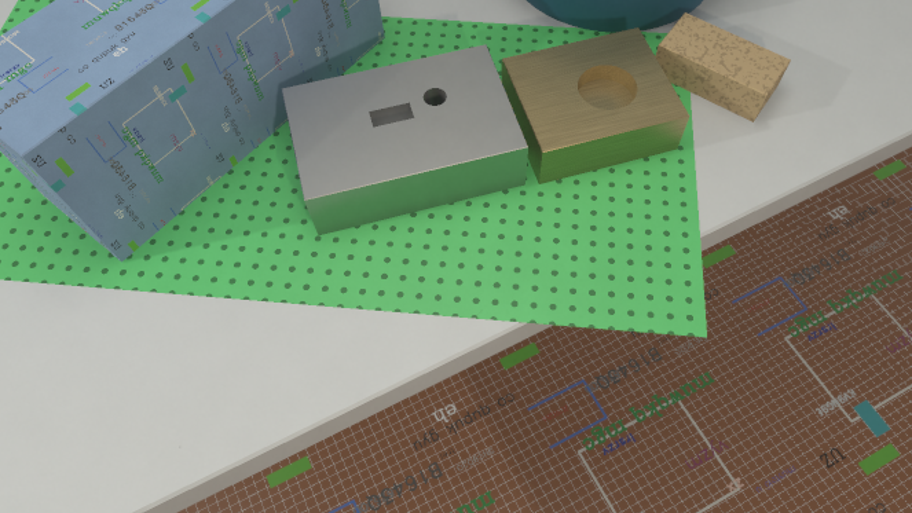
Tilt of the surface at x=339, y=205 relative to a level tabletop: 90 degrees
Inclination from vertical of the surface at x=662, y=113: 89 degrees
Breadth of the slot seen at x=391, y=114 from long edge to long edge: 0.5 in
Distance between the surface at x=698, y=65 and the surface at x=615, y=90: 2.5 in
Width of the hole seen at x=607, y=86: 1.6 in
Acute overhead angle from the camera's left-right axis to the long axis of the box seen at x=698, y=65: 37 degrees
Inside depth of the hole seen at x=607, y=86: 0.5 in
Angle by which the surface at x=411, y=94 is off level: 0 degrees
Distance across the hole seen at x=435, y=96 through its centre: 0.6 in
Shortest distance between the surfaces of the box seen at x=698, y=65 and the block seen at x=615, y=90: 0.4 in
